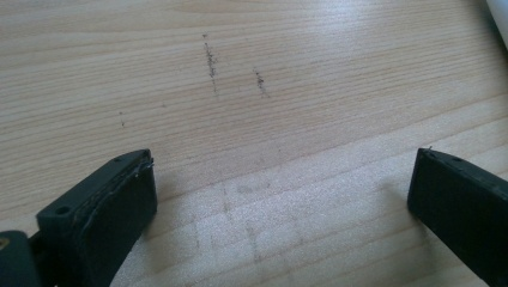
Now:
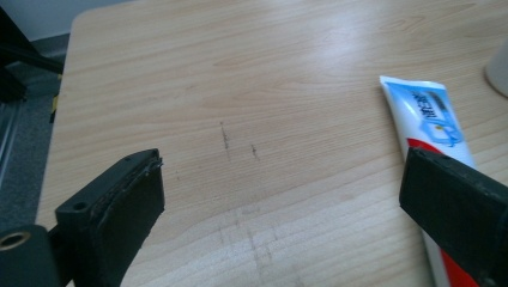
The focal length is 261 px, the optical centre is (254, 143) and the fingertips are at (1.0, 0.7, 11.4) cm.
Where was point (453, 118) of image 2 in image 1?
out of view
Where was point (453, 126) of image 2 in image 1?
out of view
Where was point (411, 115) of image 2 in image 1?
out of view
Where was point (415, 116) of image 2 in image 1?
out of view
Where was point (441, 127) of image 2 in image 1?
out of view
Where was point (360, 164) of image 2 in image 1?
[446, 111]
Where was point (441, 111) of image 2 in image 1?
out of view
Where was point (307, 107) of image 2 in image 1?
[349, 16]
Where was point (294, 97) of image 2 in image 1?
[327, 1]
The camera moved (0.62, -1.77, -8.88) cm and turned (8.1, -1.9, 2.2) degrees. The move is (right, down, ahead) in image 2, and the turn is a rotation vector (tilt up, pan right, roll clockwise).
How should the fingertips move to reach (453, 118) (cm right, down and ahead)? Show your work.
Match in image 1: out of view, so can't triangulate
Depth: about 19.6 cm
Right of the camera: about 15.1 cm
Down from the camera: about -1.9 cm
Offset = (right, down, depth) - fingertips = (15.1, -1.9, 19.6) - (1.0, 0.7, 11.4) = (14.1, -2.6, 8.2) cm
Is that point where the fingertips would close? no
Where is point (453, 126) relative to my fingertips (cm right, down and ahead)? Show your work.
Match in image 1: out of view, so can't triangulate
Depth: about 18.9 cm
Right of the camera: about 14.6 cm
Down from the camera: about -1.3 cm
Offset = (right, down, depth) - fingertips = (14.6, -1.3, 18.9) - (1.0, 0.7, 11.4) = (13.6, -2.0, 7.5) cm
Is that point where the fingertips would close? no
